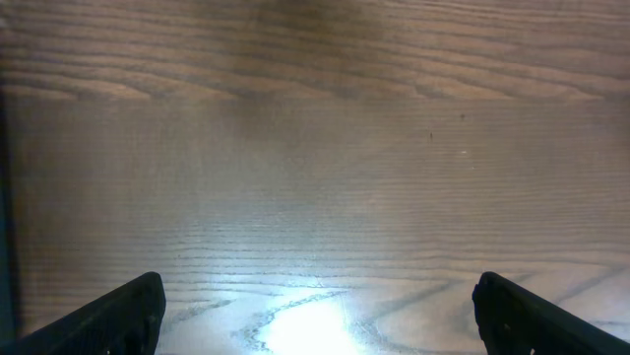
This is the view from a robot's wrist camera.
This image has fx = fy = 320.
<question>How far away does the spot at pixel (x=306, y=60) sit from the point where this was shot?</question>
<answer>The depth is 29.3 centimetres.</answer>
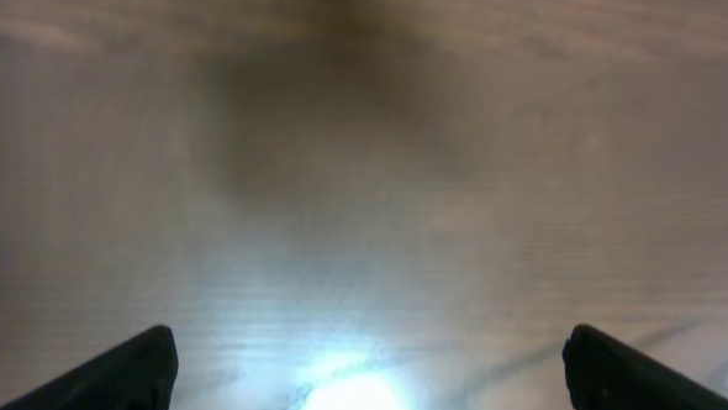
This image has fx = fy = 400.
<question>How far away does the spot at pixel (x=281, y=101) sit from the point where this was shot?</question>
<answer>The depth is 23.0 centimetres.</answer>
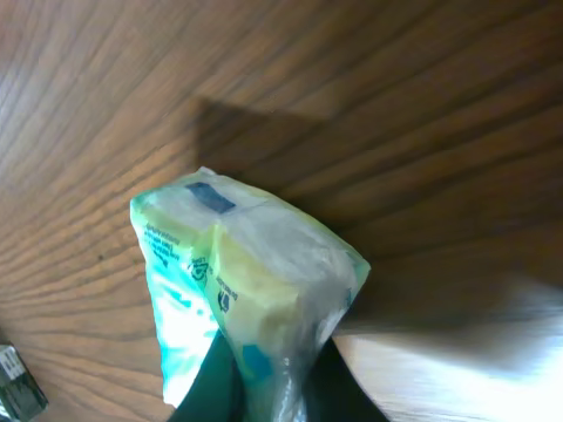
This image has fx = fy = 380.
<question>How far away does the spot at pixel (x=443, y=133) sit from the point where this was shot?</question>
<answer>The depth is 6.7 centimetres.</answer>
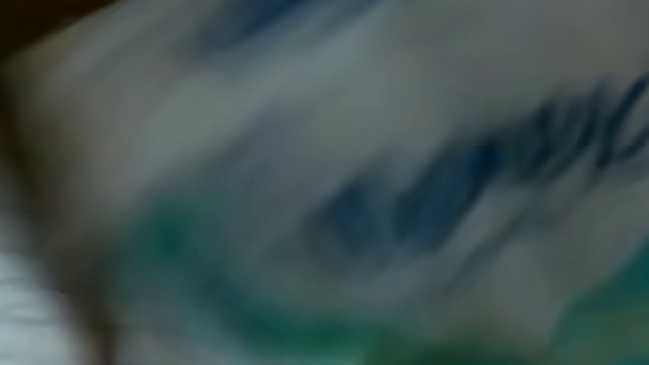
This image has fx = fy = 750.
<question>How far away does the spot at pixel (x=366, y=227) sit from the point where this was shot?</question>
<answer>The depth is 8.9 centimetres.</answer>
